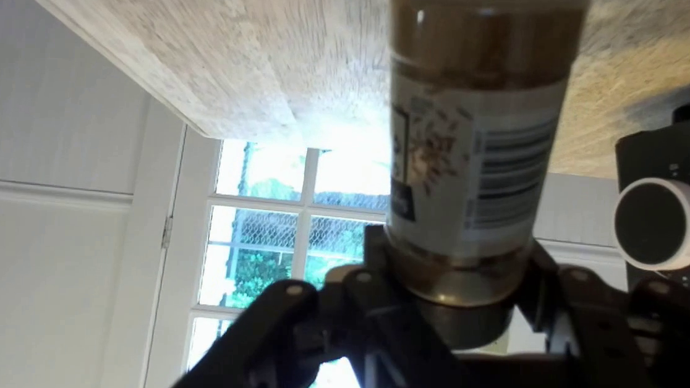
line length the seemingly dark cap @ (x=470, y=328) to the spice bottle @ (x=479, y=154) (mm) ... 53
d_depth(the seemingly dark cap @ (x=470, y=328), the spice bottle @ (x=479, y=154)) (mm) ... 25
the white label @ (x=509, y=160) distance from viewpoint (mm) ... 103
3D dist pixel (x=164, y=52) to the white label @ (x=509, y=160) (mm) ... 217
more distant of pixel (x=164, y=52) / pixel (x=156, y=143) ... pixel (x=156, y=143)
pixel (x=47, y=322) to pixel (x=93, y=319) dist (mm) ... 141
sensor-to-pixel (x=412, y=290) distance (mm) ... 129
